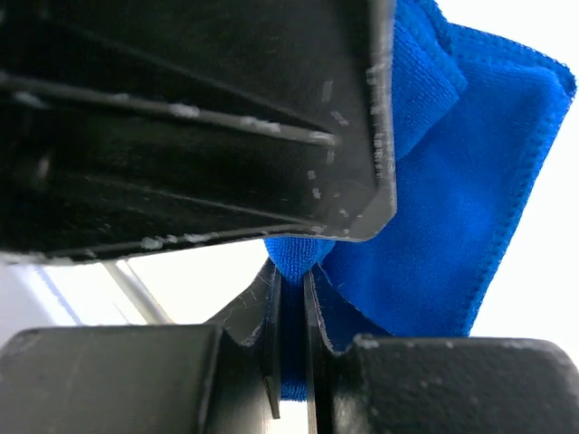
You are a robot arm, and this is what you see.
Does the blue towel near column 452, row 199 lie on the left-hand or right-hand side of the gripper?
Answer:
right
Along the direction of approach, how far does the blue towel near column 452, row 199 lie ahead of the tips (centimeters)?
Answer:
2.2
